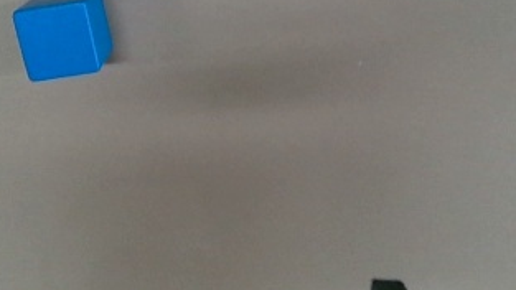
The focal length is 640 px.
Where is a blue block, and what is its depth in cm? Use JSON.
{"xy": [63, 25], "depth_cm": 41.5}
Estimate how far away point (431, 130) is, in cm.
48.8
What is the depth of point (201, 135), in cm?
49.0
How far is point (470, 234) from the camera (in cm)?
51.6
